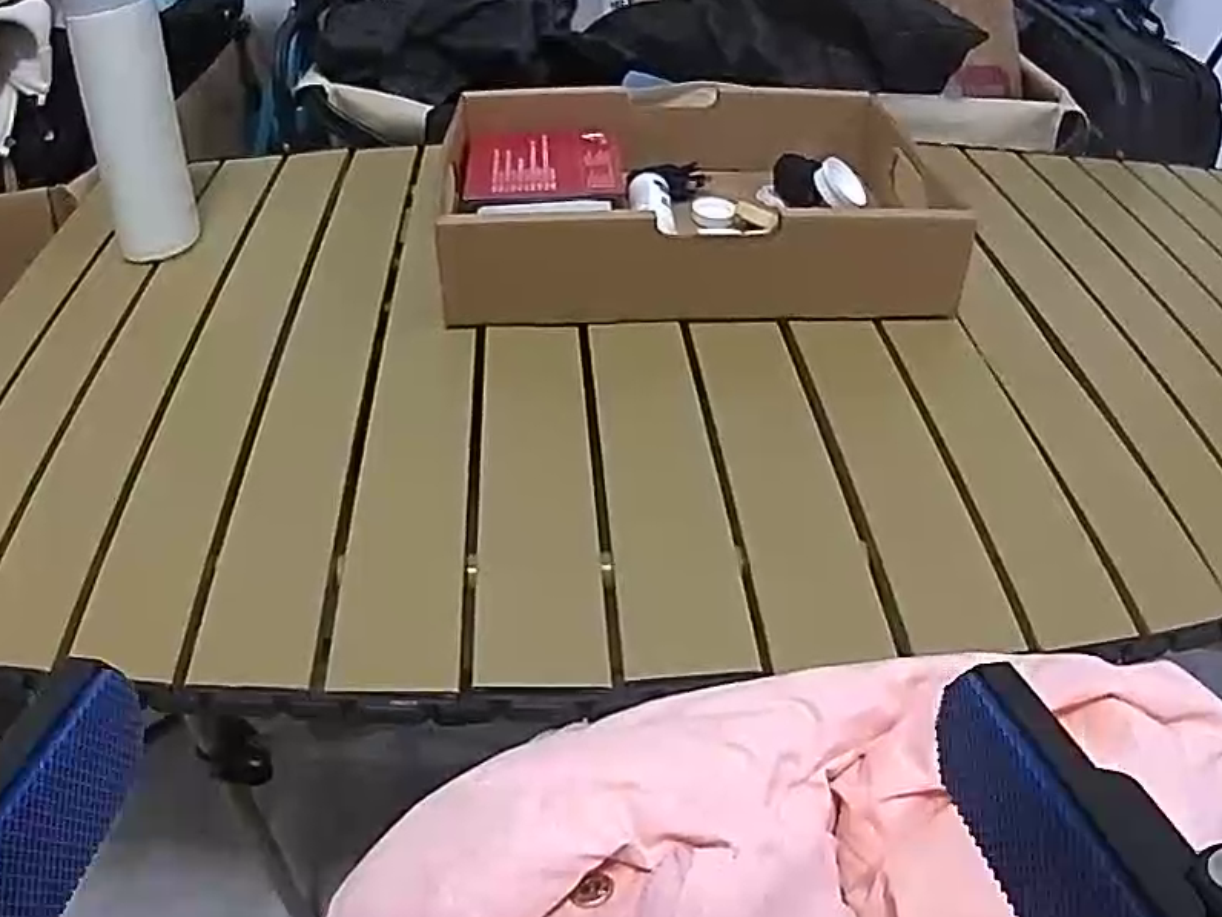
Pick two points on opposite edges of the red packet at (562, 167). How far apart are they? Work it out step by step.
Actual size: about 11.0 cm
Opposite edges: (460, 169), (623, 166)
Apparent size = sqrt((623 - 460)^2 + (169 - 166)^2) = 163 px
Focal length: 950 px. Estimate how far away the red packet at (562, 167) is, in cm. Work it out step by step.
Distance from the camera = focal length * actual size / apparent size = 950 * 11.0 / 163 = 64.1 cm
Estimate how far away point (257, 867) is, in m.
0.79
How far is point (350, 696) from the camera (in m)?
0.35
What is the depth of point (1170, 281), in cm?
57.8
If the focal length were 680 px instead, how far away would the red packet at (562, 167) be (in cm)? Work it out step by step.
Distance from the camera = focal length * actual size / apparent size = 680 * 11.0 / 163 = 45.9 cm
